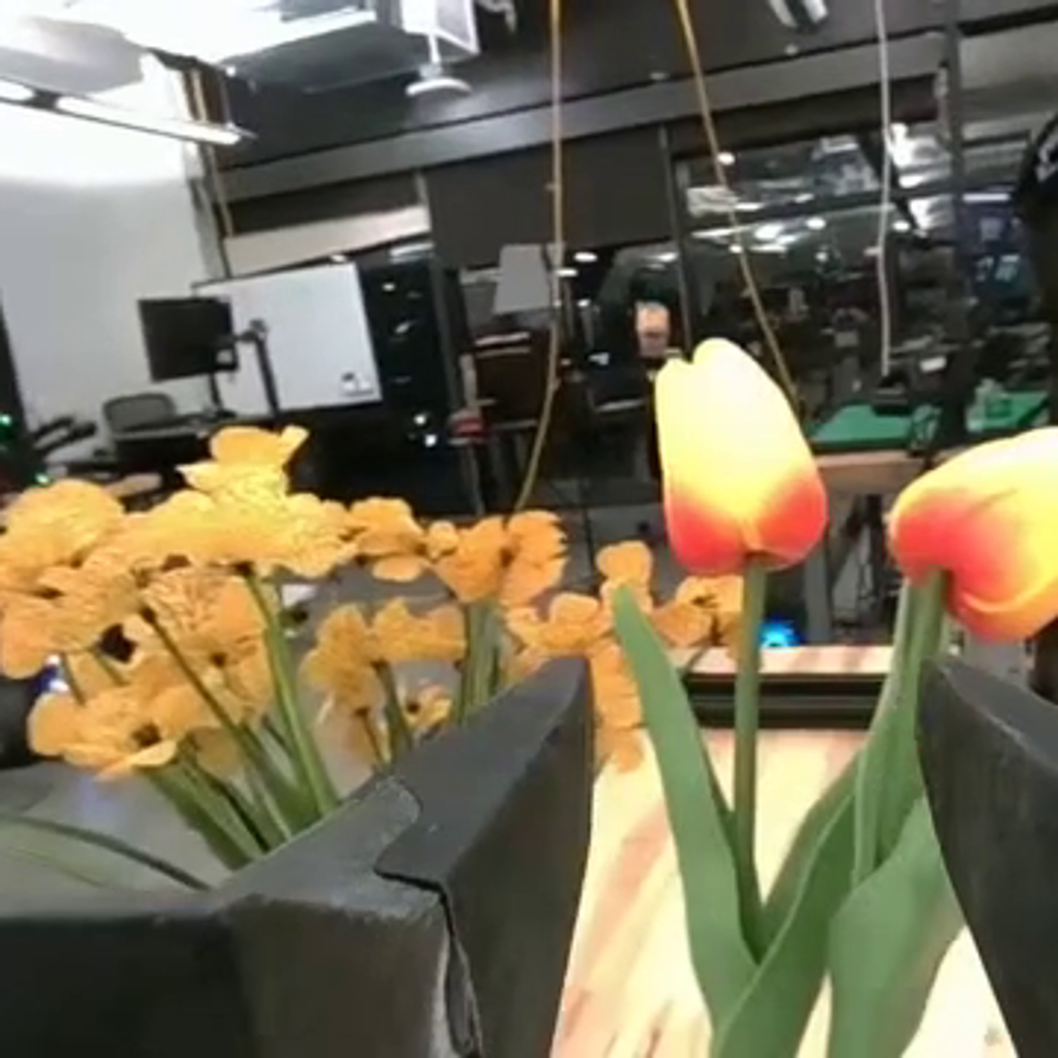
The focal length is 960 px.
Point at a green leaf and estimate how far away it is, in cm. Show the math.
Pixel: (897, 921)
Edges: (837, 911), (942, 957)
Size in the image = sqrt((942 - 837)**2 + (957 - 911)**2) = 115 px
True size ~ 2.0 cm
Depth = focal length * true size / size in the image = 960 * 2.0 / 115 = 16.7 cm
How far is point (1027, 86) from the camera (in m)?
4.335
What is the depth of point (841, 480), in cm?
198.9
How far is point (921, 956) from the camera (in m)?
0.169
